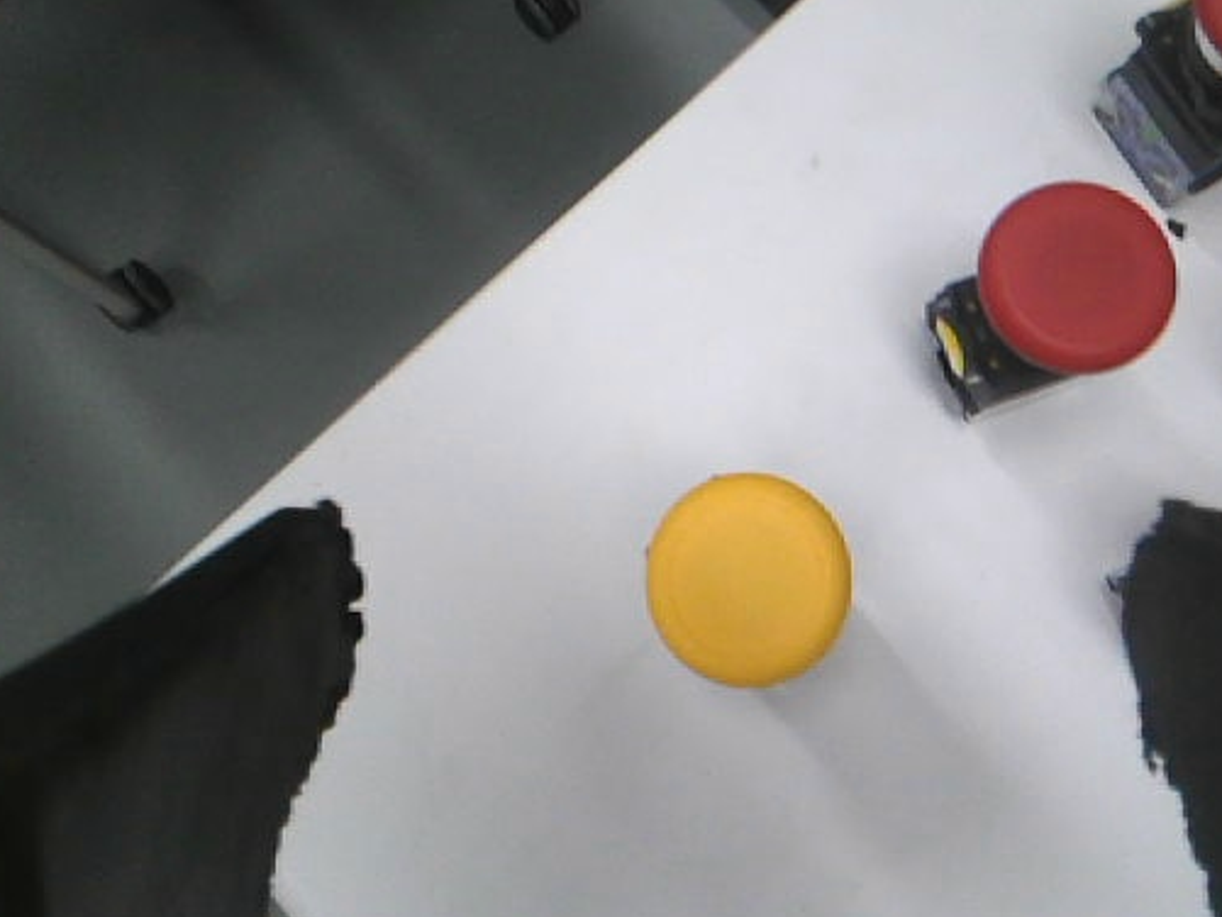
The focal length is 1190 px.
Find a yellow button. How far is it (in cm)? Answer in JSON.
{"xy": [750, 559], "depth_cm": 21.9}
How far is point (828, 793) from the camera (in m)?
0.279
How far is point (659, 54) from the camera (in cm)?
112.7
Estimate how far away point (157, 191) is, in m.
1.107
